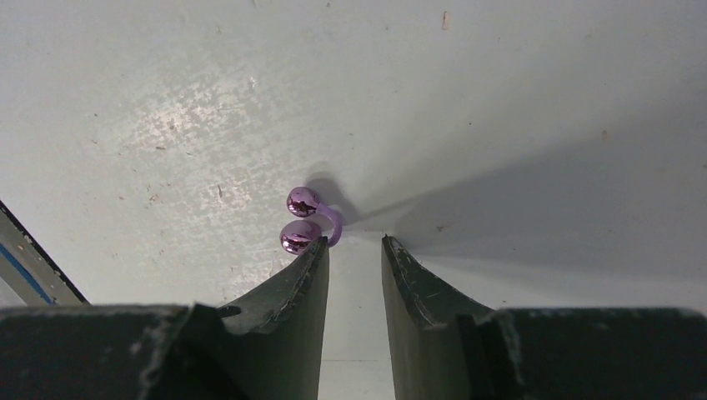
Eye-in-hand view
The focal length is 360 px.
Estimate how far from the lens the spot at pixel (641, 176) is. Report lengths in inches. 4 inches.
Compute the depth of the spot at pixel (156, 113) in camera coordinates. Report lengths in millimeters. 167 millimeters.
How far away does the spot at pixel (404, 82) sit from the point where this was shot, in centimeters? 11 centimeters.
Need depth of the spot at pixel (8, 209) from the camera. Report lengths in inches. 11 inches.
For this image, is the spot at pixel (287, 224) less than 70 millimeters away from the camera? No.
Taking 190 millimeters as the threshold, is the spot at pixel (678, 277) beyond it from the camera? No.
